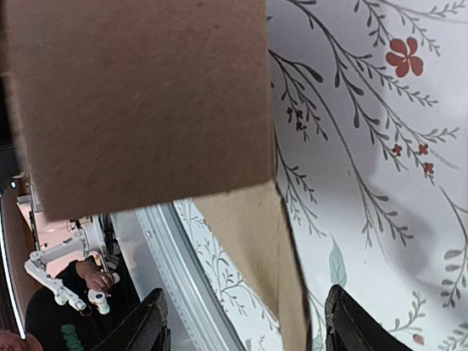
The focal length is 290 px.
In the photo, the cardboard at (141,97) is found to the left of the gripper.
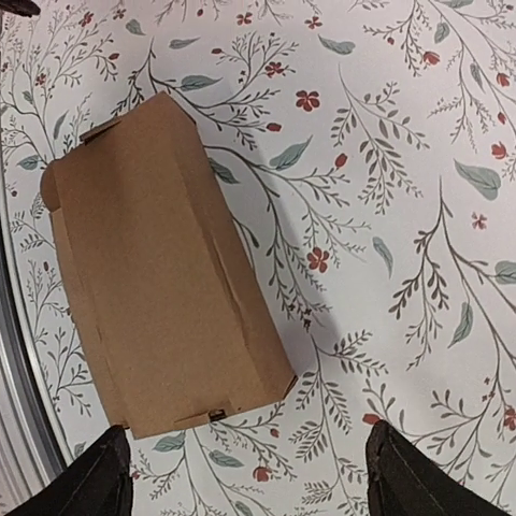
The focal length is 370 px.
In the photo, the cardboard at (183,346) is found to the left of the gripper.
